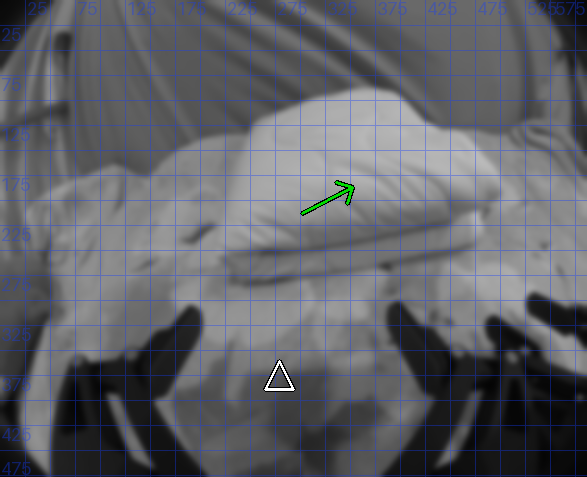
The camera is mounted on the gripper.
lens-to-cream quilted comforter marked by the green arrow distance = 13.4 centimeters
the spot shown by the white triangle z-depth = 12.9 centimeters
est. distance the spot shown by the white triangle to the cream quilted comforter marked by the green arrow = 13.0 centimeters
